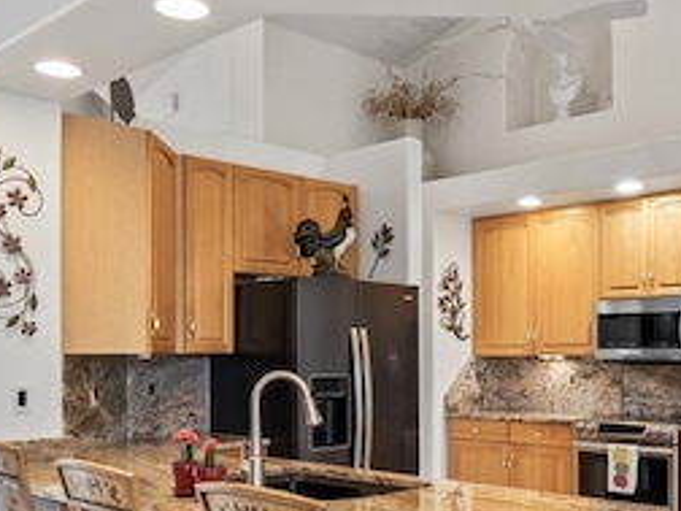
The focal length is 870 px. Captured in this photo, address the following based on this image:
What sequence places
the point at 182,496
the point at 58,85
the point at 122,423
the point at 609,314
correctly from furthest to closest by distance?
the point at 609,314 > the point at 122,423 > the point at 58,85 > the point at 182,496

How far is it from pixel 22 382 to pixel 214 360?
1413 mm

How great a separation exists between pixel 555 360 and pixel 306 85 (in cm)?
292

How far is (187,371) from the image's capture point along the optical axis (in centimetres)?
502

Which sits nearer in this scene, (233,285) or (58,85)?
(58,85)

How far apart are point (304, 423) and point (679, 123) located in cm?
310

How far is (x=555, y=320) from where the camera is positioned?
19.4ft

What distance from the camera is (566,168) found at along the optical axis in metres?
5.54

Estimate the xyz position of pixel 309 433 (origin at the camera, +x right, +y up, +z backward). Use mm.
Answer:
(-167, -1005, -4817)

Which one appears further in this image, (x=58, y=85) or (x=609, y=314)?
(x=609, y=314)

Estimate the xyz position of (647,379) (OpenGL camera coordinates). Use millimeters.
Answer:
(2137, -860, -5783)

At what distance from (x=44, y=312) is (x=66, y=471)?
4.62ft

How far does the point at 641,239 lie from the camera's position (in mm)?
5502

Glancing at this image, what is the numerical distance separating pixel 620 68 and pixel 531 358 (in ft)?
7.00

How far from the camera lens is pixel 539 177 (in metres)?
5.69

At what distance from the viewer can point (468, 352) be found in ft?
21.1

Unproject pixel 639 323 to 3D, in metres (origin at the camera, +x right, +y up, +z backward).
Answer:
(1.92, -0.43, -5.38)

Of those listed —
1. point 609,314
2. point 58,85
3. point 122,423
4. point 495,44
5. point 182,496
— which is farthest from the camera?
point 495,44

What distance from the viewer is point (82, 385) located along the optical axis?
4.42 meters

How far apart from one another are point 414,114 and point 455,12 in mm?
4375

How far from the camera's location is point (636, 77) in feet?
19.2

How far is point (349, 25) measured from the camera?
7.11 m

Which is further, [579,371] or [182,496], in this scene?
[579,371]
